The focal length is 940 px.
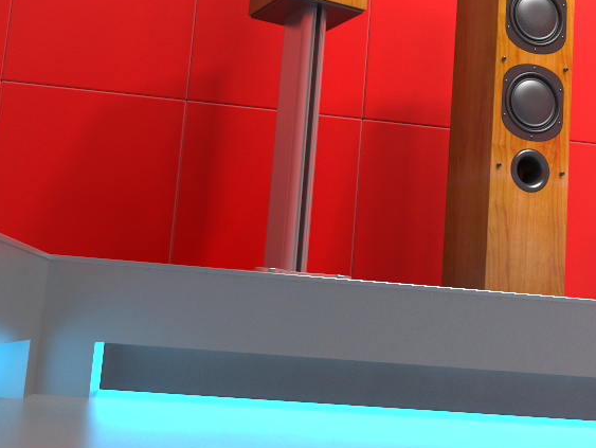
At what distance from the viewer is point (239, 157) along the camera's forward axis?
262 cm

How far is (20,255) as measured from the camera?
1.47 m

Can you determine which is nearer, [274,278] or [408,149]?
[274,278]

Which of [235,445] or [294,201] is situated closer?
[235,445]

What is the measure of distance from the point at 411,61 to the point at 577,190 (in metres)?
0.62

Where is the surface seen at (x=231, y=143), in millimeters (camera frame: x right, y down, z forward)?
(-186, -225, 2619)

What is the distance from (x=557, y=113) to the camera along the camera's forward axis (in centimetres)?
217

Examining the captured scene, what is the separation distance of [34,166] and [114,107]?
0.27 meters

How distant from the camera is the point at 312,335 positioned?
5.92ft

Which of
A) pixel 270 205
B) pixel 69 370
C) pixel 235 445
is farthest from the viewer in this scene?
pixel 270 205

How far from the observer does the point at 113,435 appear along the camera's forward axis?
4.10ft

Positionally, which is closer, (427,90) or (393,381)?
(393,381)

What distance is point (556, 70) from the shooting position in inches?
85.7

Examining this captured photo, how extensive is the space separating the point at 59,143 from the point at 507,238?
1.23 m

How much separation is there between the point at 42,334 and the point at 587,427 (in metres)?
1.07

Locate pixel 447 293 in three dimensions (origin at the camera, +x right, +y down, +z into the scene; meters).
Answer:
(0.29, 0.14, 1.84)

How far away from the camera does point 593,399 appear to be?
2.06 meters

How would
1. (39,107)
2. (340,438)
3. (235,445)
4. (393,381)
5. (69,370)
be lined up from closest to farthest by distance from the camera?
(235,445) < (340,438) < (69,370) < (393,381) < (39,107)

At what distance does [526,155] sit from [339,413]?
0.76 meters

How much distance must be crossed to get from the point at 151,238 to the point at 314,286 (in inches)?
34.5

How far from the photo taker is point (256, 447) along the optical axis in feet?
4.05

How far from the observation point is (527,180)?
7.20ft

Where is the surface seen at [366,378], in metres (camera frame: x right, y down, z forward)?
(0.15, 0.33, 2.01)
